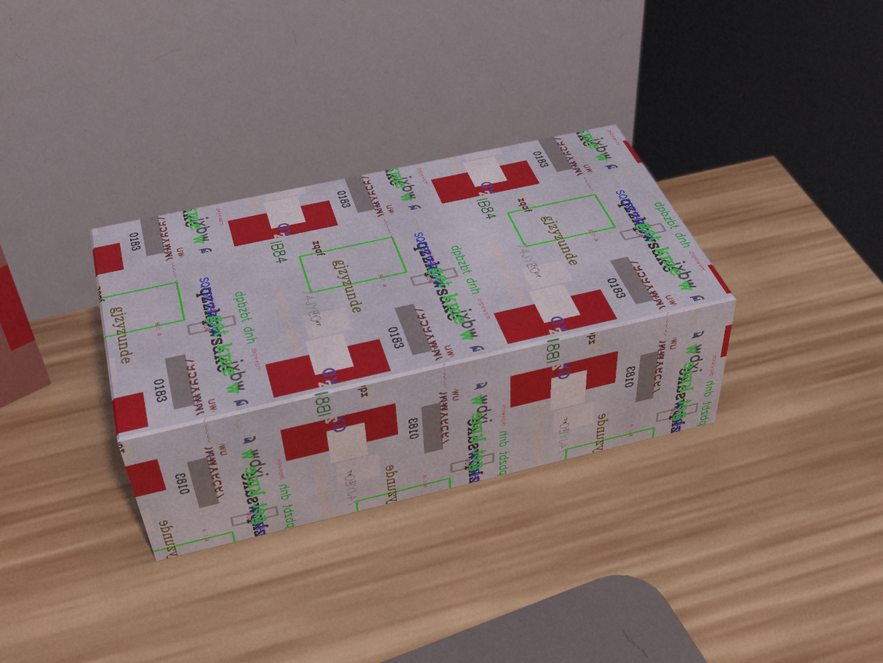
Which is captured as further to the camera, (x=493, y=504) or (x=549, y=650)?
(x=493, y=504)

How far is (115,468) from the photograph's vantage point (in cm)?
40.3

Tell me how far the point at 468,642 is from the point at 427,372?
7.7 centimetres

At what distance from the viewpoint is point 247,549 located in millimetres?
378

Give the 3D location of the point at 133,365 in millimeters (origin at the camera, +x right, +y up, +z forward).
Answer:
(-88, -10, 357)

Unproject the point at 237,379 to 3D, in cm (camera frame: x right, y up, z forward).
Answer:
(-5.8, -1.3, 35.1)

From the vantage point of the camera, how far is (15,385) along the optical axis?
16.59 inches

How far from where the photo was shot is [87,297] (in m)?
0.650

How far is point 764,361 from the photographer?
42.7 cm

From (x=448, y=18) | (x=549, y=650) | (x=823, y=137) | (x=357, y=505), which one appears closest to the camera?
(x=549, y=650)

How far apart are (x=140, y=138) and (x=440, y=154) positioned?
15.6 centimetres

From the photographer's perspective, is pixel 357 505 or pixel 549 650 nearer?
pixel 549 650

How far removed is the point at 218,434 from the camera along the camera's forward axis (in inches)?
13.61

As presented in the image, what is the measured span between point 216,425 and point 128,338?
44mm

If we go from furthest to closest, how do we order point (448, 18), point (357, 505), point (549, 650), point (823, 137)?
point (823, 137) → point (448, 18) → point (357, 505) → point (549, 650)

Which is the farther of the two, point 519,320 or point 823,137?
point 823,137

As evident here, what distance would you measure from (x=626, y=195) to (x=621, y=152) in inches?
0.94

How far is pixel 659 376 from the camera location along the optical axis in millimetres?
383

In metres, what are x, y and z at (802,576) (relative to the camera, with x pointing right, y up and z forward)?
(0.106, -0.072, 0.364)

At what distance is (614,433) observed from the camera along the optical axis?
39.6 cm

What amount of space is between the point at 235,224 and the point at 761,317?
0.188 metres

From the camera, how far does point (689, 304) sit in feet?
1.204

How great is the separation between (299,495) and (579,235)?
0.389 ft
